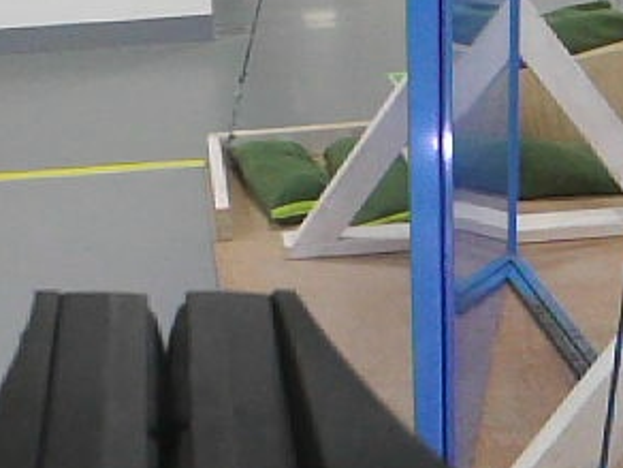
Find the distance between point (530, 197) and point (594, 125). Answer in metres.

Around 0.31 m.

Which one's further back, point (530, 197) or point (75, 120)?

My answer is point (75, 120).

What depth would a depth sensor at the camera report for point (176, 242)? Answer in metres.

The camera is 2.47 m from point (176, 242).

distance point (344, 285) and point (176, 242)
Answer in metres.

Roughly 0.46 m in a straight line.

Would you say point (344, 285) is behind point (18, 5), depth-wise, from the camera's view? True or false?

False

